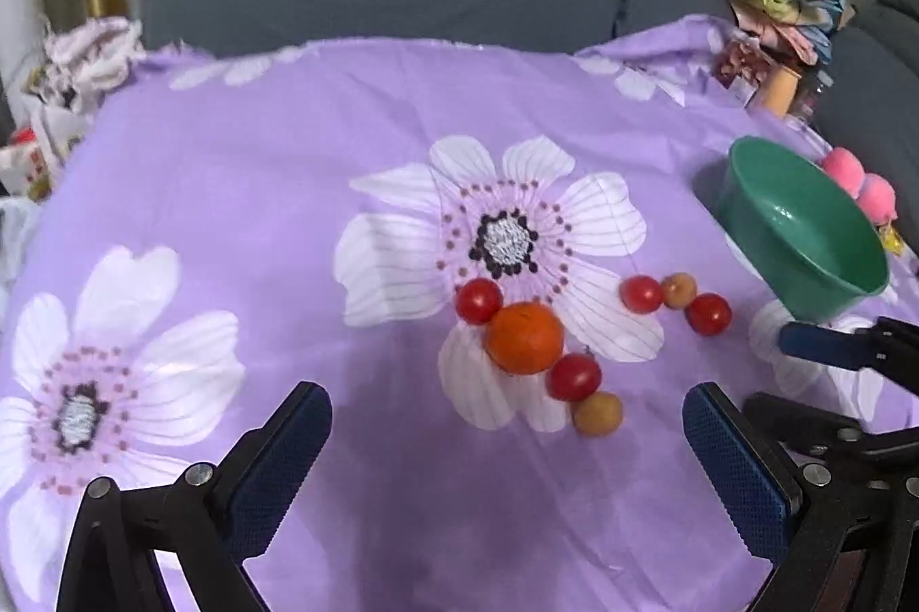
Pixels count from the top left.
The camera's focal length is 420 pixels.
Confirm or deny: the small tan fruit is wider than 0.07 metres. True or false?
False
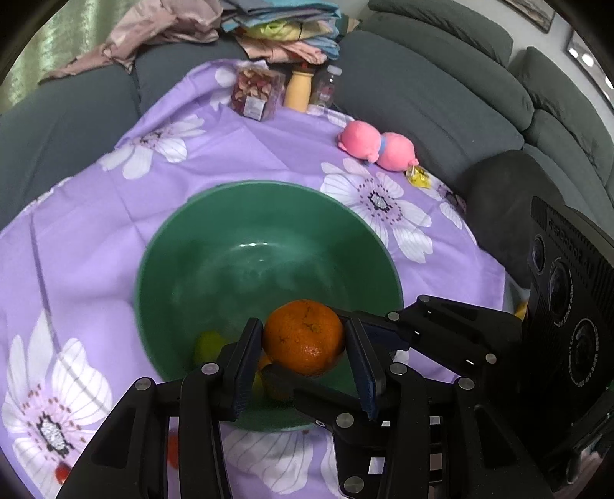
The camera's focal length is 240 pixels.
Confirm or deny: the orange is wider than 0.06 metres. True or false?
False
